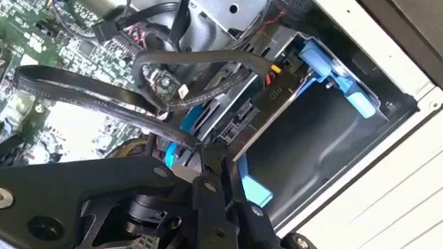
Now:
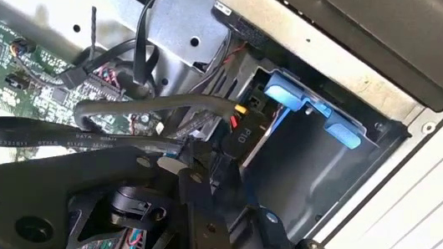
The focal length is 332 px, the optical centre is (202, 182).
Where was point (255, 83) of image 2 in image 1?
[290, 48]
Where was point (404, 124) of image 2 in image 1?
[415, 99]
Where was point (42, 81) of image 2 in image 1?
[72, 31]
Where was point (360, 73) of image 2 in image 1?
[387, 47]
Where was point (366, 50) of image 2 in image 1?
[395, 27]
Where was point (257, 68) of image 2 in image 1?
[296, 34]
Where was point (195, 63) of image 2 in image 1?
[230, 30]
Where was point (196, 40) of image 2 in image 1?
[235, 7]
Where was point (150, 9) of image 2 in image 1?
out of view
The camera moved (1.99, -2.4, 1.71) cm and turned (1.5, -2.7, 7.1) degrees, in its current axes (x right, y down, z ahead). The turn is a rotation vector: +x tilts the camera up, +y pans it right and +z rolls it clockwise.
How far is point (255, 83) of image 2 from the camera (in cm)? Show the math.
Same point in image 1: (290, 48)
Lens distortion: small
Without the rotation = (290, 48) rotated by (-1.5, 2.7, -7.1) degrees = (289, 46)
Shift in y = 46 - 83 = -37 px
Pixels from centre = 46 - 182 = -136 px
Depth = (focal length · move down - pixels from centre · move ahead) / shift = (332 · (-2.4) - (-136) · 1.71) / (-37) = (-796.8 - (-232.56)) / (-37) = -564.24 / (-37) = 15.2 cm
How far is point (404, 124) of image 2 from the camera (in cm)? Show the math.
Same point in image 1: (415, 99)
Lens distortion: small
Without the rotation = (415, 99) rotated by (-1.5, 2.7, -7.1) degrees = (424, 79)
Shift in y = 79 - 124 = -45 px
Pixels from centre = 79 - 182 = -103 px
Depth = (focal length · move down - pixels from centre · move ahead) / shift = (332 · (-2.4) - (-103) · 1.71) / (-45) = (-796.8 - (-176.13)) / (-45) = -620.67 / (-45) = 13.8 cm
